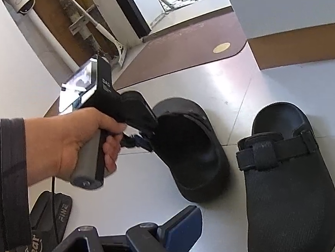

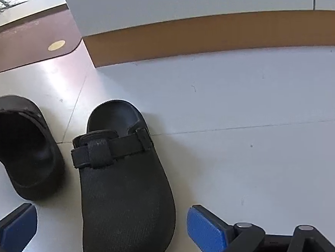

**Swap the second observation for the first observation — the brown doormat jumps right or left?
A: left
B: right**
B

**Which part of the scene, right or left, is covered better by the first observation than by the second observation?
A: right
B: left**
B

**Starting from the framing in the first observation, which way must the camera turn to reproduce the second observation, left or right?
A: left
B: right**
B

